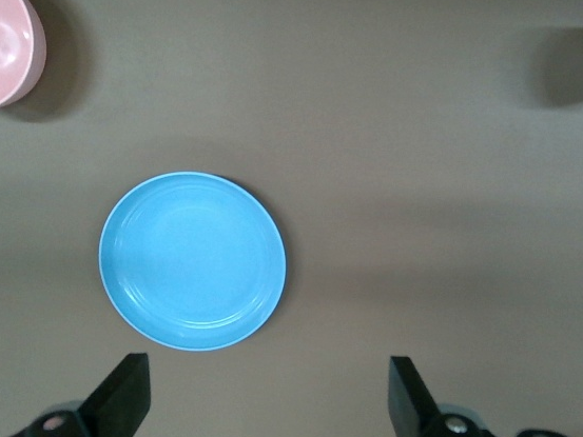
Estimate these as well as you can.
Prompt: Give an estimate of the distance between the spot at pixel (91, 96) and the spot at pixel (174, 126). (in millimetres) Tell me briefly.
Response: 91 millimetres or so.

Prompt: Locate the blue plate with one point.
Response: (192, 260)

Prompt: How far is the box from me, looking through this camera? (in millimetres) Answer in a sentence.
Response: The camera can't see the box from here.

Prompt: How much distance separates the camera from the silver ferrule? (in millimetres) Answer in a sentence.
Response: I can't spot any silver ferrule.

